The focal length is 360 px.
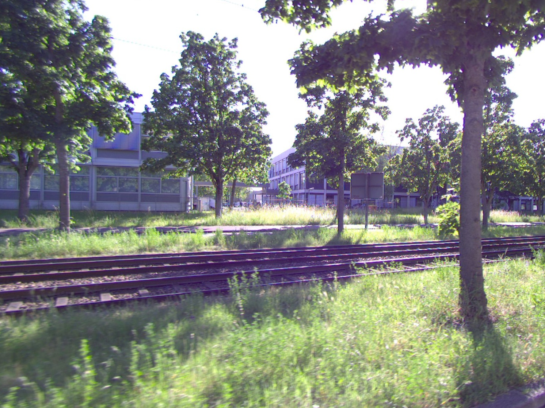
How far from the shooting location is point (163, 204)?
37348 millimetres

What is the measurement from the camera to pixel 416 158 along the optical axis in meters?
37.0

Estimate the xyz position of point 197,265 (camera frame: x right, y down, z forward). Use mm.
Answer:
(-1959, 1566, 9746)

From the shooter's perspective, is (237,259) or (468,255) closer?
(468,255)

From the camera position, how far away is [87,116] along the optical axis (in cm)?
1192

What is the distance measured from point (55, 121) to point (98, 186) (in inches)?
1048

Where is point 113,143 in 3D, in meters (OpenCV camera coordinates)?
(-15.18, -5.60, 36.06)

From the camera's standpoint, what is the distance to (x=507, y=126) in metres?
21.1

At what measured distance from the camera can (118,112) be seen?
12886mm

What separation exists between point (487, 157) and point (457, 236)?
62.6 feet

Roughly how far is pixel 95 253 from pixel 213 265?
3.56 metres

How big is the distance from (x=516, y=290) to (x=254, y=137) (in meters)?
22.3

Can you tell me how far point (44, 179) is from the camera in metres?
35.6

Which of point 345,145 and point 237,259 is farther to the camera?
point 345,145

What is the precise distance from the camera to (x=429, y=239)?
17.1 metres

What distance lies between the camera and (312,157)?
16.7 meters

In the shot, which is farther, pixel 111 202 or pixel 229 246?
pixel 111 202

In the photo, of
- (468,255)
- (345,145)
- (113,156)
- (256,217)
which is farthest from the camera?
(113,156)

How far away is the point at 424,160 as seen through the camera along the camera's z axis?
40966 mm

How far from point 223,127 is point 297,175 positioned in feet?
151

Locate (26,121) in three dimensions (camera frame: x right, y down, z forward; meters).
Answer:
(-7.08, -2.27, 11.07)

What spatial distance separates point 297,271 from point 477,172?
5.63 m

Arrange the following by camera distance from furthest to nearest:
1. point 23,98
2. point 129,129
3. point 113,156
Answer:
point 113,156 → point 129,129 → point 23,98
